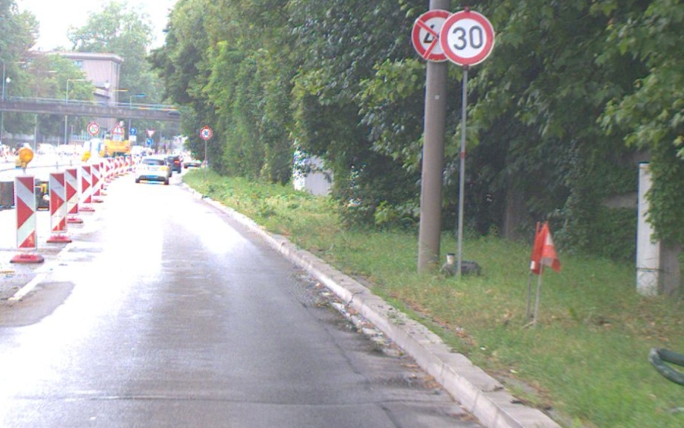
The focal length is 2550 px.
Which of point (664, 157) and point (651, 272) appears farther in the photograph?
point (664, 157)

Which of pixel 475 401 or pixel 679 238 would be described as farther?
pixel 679 238

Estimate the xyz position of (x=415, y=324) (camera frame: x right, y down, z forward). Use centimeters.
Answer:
(62, 91, 2125)

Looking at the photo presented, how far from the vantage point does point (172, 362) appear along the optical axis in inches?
744

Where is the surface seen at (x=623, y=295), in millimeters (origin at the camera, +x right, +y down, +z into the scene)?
(2731, 786, 24818)

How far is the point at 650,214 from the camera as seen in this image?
30.7 meters

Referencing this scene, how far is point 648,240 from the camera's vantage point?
30759 mm

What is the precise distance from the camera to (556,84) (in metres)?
37.2

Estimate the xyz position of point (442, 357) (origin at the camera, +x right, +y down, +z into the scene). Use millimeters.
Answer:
(746, 1053, 18907)

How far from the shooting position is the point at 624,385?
15.6m

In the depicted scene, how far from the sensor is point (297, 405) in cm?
1591

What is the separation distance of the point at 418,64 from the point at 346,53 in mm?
6373

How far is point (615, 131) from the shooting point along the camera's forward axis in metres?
30.2

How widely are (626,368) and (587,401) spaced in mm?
2754

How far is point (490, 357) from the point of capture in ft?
58.1

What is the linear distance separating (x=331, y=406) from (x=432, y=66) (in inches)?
627

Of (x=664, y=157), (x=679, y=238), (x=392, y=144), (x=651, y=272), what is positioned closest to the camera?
(x=679, y=238)

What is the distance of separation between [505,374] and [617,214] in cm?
1450

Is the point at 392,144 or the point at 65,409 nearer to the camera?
the point at 65,409

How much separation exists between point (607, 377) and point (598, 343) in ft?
9.41

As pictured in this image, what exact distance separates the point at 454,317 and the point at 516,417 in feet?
26.6

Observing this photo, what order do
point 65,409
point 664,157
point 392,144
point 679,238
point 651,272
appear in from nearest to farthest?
1. point 65,409
2. point 679,238
3. point 651,272
4. point 664,157
5. point 392,144

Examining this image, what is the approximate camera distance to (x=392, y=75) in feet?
123
